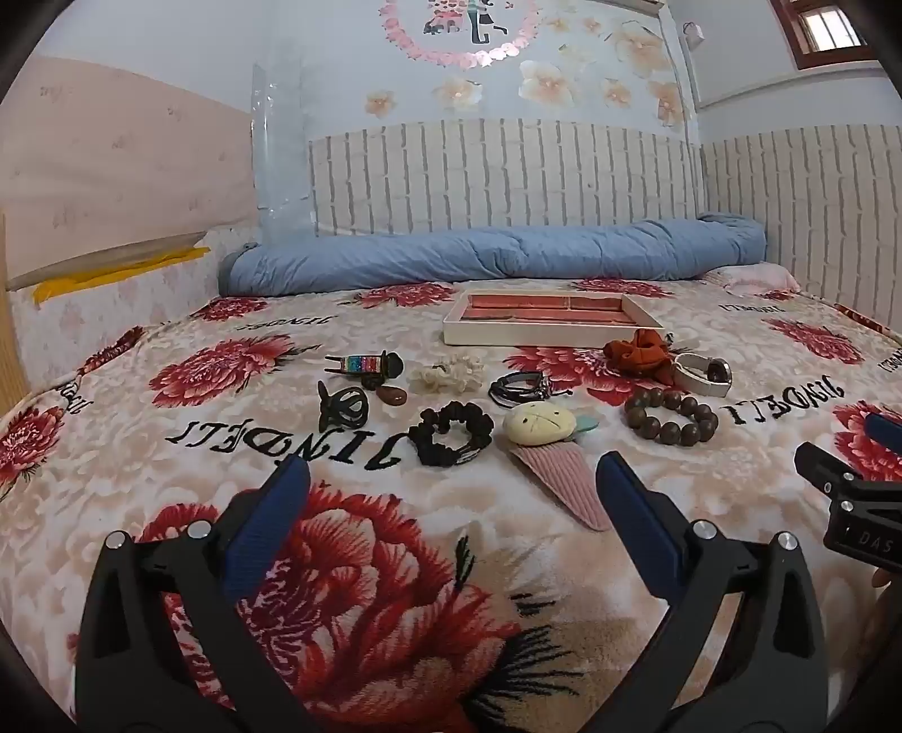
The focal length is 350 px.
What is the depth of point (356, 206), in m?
1.319
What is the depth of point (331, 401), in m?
0.303
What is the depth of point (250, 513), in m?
0.071
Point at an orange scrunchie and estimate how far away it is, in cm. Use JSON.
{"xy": [640, 357], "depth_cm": 36.4}
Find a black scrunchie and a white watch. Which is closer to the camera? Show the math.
Black scrunchie: pixel (433, 454), depth ~ 25.9 cm
White watch: pixel (715, 383), depth ~ 31.2 cm
Compare the depths: 25.9 < 31.2
Closer to the camera: black scrunchie
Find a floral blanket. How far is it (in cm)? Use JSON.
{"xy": [421, 599], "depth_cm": 14.3}
